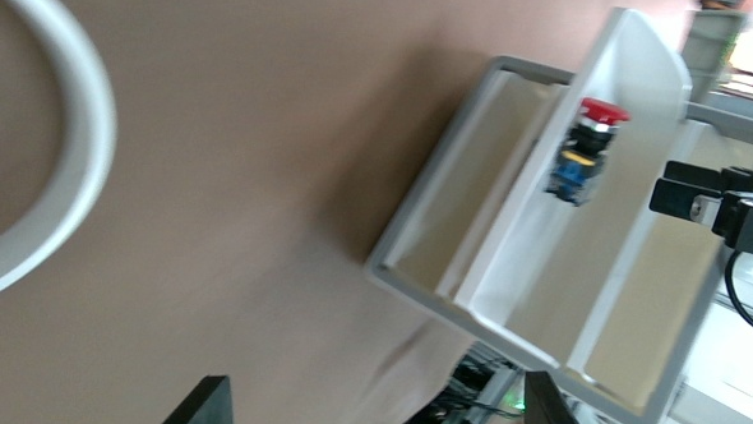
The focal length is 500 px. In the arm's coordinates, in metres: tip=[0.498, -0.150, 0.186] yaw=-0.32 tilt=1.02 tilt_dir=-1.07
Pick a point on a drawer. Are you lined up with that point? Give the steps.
Drawer: pixel (574, 270)
Spot straight below the gripper: (106, 169)
Error right in the picture ≈ 0.260 m
Error up in the picture ≈ -0.188 m
Picture right, in the arm's axes = (cos(yaw), sin(yaw)) = (cos(-0.32), sin(-0.32)) = (0.949, -0.315)
Picture up, in the arm's axes = (-sin(yaw), cos(yaw)) = (0.315, 0.949)
Move = error right · picture right + error up · picture up = 0.260 · (0.949, -0.315) + (-0.188) · (0.315, 0.949) = (0.188, -0.260) m
Goal = tip + move = (0.498, -0.150) + (0.188, -0.260) = (0.686, -0.410) m
Length of the move = √(0.188² + (-0.260)²) = 0.321 m
Lined up (within 0.02 m)? 0.321 ≥ 0.02, so no
